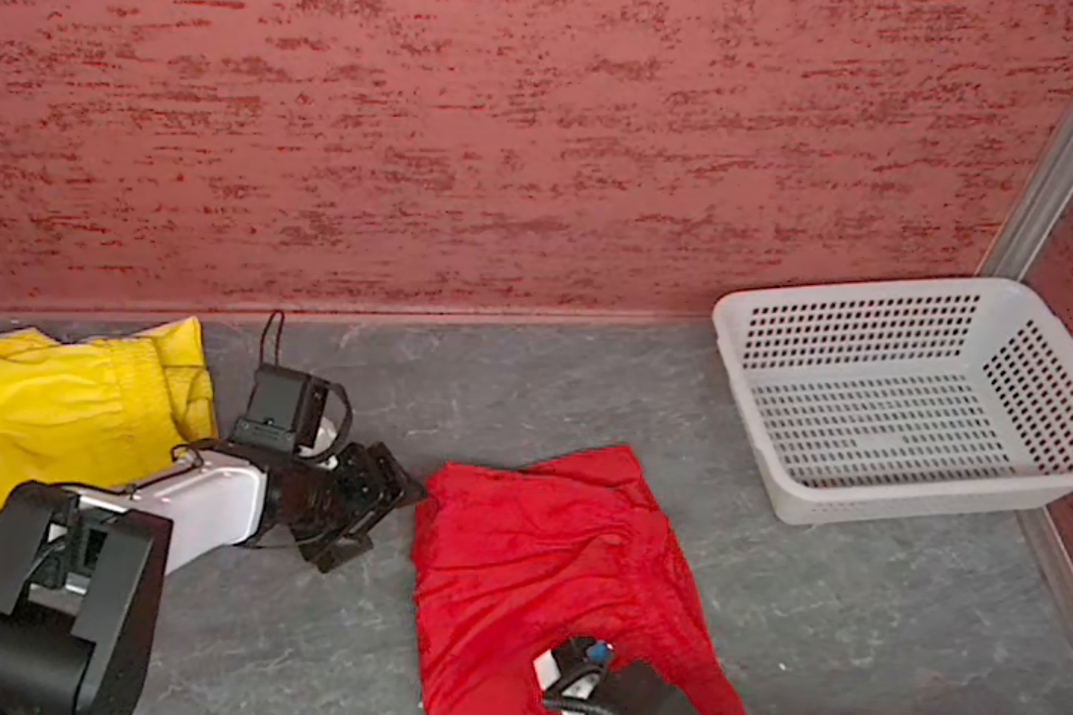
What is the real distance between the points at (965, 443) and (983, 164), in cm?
29.3
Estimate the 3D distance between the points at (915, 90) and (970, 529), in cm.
43.8
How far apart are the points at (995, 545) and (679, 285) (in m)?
0.428
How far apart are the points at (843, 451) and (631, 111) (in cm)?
41.6
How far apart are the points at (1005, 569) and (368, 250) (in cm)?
73.0
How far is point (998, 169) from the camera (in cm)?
112.1
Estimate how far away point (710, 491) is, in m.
1.097
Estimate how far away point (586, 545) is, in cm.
98.7
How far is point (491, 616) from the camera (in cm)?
93.8
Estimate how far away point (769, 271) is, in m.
1.237
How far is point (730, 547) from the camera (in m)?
1.049
